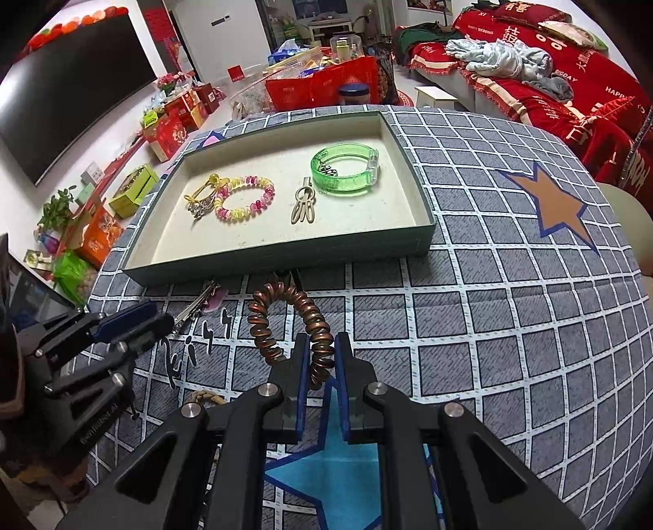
Q: Estimate how far from the lens the spot at pixel (358, 180) is. Answer in metres. Number only.
A: 0.229
Q: Estimate how far from the lens the spot at pixel (315, 128) is. Answer in metres. Number only.
A: 0.287
Q: Estimate how far from the lens the silver clip at (196, 306) is. Answer in metres. Number only.
A: 0.198
